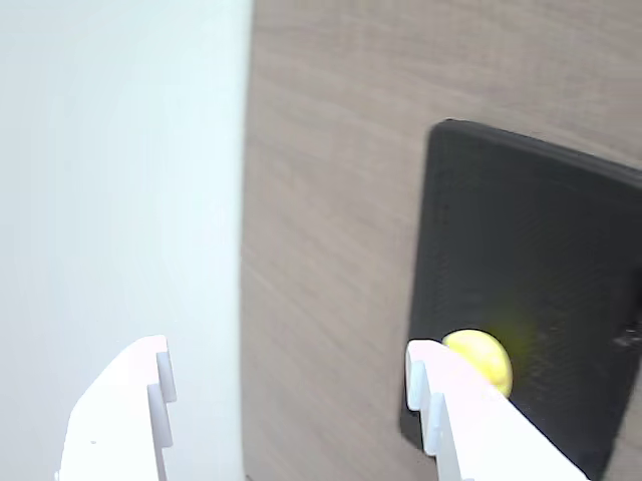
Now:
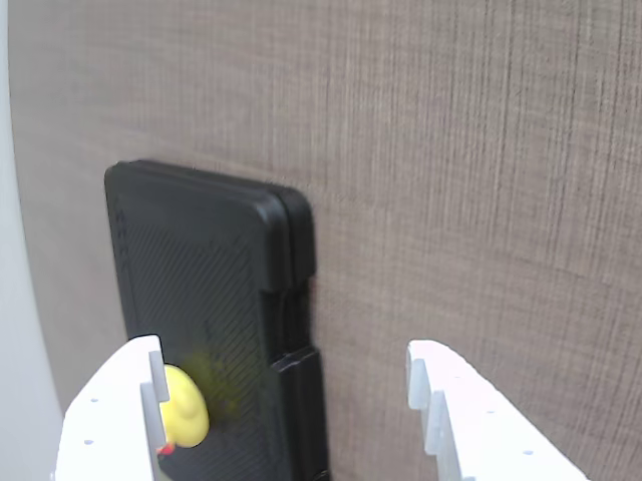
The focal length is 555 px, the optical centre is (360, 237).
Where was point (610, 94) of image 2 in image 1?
out of view
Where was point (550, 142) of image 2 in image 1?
out of view
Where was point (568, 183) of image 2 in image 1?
out of view
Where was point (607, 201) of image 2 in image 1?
out of view
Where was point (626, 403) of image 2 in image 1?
out of view
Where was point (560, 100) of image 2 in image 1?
out of view
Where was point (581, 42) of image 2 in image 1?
out of view
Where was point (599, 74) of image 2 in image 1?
out of view
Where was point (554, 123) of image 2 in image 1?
out of view
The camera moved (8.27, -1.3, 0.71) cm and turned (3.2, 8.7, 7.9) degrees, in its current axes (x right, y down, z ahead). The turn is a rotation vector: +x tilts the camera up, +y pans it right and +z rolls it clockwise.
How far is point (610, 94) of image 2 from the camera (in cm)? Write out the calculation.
In image 1: out of view, so can't triangulate
Depth by eye ≈ 11.5 cm
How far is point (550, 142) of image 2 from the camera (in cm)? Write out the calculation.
In image 1: out of view, so can't triangulate
Depth by eye ≈ 12.9 cm
